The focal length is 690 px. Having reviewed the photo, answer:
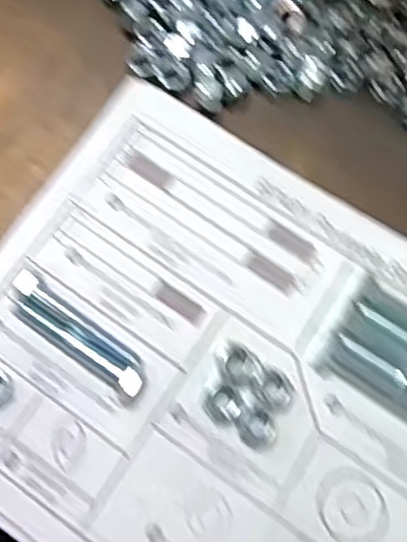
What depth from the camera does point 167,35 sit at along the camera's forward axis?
1.297ft

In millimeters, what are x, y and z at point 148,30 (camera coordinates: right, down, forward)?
(-33, -144, 398)

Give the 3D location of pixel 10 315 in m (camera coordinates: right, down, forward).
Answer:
(-0.099, 0.022, 0.352)

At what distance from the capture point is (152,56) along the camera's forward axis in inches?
15.55

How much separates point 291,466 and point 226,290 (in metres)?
0.090

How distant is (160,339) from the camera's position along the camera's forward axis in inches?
13.99

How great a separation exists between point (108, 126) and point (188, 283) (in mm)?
101

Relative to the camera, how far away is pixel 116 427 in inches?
13.51

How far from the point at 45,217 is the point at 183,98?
109mm

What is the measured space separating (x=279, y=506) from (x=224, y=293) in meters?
0.104

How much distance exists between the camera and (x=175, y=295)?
1.192 feet

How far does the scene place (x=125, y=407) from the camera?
345 mm

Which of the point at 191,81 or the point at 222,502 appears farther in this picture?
the point at 191,81

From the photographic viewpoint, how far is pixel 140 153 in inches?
14.99

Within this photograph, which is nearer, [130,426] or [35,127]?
[130,426]

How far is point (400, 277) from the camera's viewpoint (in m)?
0.373

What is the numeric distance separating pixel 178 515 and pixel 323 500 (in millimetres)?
69

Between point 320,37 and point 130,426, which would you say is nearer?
point 130,426

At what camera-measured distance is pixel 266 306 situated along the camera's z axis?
0.366 metres

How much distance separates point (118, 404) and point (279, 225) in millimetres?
126

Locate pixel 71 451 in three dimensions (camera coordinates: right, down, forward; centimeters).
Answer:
(-6.4, 8.5, 33.9)
